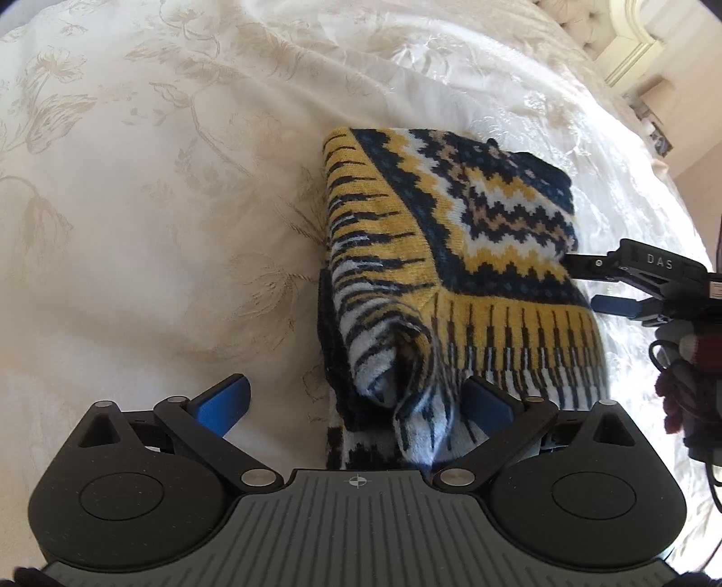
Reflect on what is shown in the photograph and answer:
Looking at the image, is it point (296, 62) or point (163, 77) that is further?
point (296, 62)

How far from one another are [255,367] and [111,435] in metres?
0.089

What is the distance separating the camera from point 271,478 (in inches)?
2.43

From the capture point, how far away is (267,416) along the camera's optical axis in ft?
0.506

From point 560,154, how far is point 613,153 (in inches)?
13.56

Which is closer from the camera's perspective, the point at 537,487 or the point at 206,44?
the point at 537,487

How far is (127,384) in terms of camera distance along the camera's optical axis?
0.130 meters

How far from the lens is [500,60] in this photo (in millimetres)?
482

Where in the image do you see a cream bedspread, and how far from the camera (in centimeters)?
(135, 225), 15.0 centimeters

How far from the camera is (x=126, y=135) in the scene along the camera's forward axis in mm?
160

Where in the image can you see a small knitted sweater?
(451, 252)

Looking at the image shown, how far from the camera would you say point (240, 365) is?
156mm

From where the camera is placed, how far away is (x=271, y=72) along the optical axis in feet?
0.758

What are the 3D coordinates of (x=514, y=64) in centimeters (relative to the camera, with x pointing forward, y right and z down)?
(50.2, 30.3, -47.8)

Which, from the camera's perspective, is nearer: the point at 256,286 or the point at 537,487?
the point at 537,487

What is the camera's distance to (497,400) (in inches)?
3.99

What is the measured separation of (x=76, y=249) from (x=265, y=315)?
0.377 feet

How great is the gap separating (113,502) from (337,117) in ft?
0.849

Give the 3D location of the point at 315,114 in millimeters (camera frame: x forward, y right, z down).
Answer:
(223, -35, -141)
